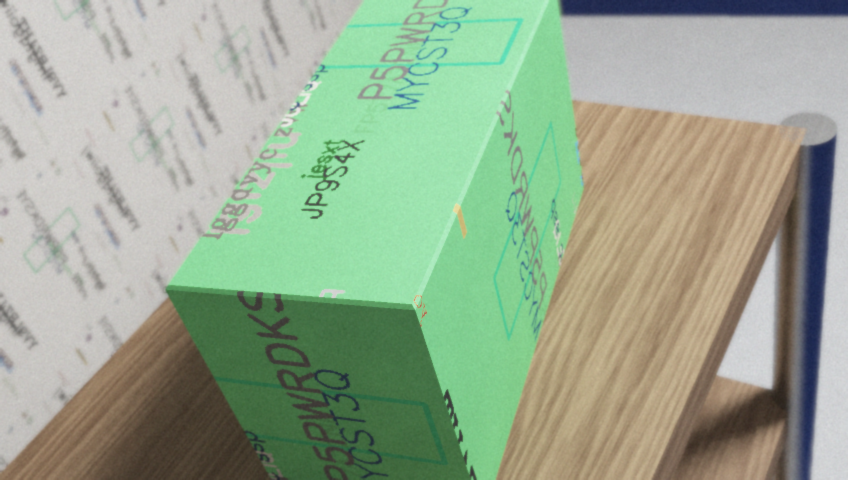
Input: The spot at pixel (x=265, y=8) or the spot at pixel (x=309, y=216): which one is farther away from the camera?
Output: spot at pixel (x=265, y=8)
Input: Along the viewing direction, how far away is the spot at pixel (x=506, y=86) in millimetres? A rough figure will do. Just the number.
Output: 235
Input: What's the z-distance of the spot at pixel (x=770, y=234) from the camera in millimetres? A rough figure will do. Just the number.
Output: 297
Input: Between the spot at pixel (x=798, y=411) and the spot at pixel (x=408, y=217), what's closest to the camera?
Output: spot at pixel (x=408, y=217)
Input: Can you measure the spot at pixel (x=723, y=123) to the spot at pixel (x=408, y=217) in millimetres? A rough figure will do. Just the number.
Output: 167
